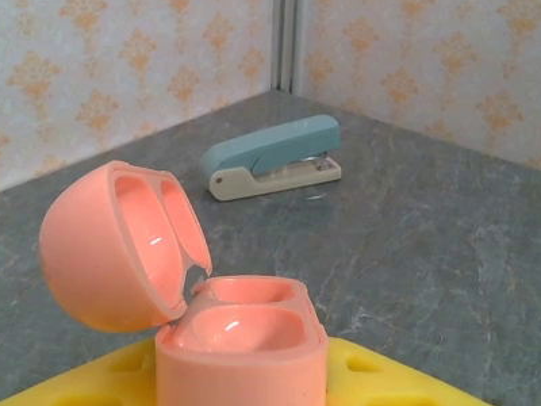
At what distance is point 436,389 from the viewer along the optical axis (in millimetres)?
73

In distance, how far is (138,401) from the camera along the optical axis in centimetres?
7.0

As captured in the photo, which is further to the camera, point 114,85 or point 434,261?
point 114,85

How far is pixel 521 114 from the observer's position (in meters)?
0.676

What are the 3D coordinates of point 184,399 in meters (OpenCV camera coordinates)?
(-0.010, 0.022, 0.059)

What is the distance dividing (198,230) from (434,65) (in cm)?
68.6

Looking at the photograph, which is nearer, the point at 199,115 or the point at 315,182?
the point at 315,182

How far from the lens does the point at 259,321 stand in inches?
3.08

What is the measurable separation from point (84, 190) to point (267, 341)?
0.034 metres

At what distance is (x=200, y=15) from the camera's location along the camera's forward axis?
0.713m

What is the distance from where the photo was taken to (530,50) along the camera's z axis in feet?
2.099

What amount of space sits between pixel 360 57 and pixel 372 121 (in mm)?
115

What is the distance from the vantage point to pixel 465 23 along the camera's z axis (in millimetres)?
675

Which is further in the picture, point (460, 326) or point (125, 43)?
point (125, 43)

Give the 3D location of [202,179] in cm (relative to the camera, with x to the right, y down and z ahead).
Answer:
(-7.5, -2.6, 57.5)

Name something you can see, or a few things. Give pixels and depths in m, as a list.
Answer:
- salmon-pink pebble-shaped charging case [241,387]: 0.057 m

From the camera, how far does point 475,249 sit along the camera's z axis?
486 mm

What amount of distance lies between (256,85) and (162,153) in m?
0.284
